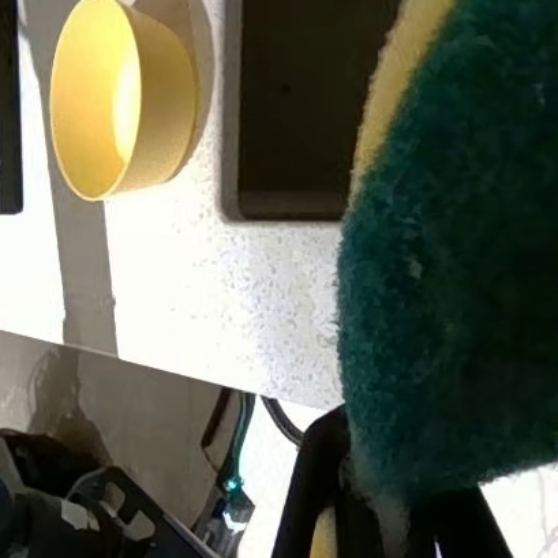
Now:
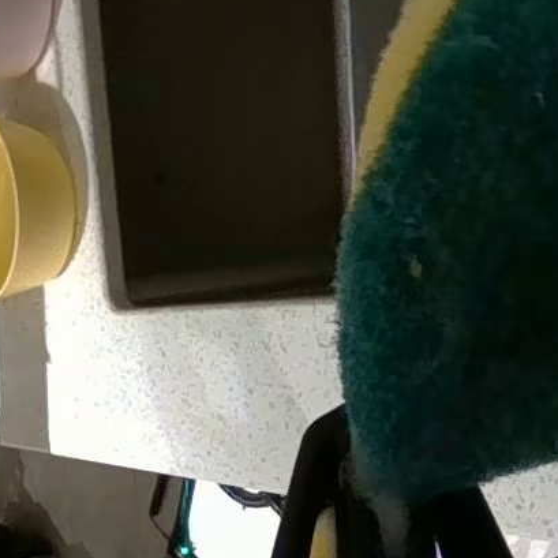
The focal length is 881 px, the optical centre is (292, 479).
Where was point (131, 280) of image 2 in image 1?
[244, 192]
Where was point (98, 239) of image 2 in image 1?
[217, 145]
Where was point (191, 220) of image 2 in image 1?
[310, 137]
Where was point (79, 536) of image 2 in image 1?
[128, 460]
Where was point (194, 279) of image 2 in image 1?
[305, 199]
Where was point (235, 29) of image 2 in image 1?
out of view
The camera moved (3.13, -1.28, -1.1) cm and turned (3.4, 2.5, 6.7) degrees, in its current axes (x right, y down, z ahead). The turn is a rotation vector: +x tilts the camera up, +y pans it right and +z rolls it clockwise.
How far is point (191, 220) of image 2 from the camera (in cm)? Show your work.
Same point in image 1: (310, 137)
Lens distortion: small
Without the rotation = (310, 137) rotated by (-3.4, -2.5, -6.7) degrees = (235, 198)
Shift in x = 235 - 191 = 44 px
Pixels from centre = 235 - 292 = -57 px
Depth = (focal length * move right - pixels from centre * move ahead) / shift = (881 * 3.13 - (-57) * (-1.1)) / 44 = (2757.53 - 62.7) / 44 = 2694.83 / 44 = 61.2 cm
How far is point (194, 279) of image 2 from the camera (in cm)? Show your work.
Same point in image 1: (305, 199)
Lens distortion: small
Without the rotation = (305, 199) rotated by (-3.4, -2.5, -6.7) degrees = (238, 258)
Shift in x = 238 - 194 = 44 px
Pixels from centre = 238 - 292 = -54 px
Depth = (focal length * move right - pixels from centre * move ahead) / shift = (881 * 3.13 - (-54) * (-1.1)) / 44 = (2757.53 - 59.4) / 44 = 2698.13 / 44 = 61.3 cm
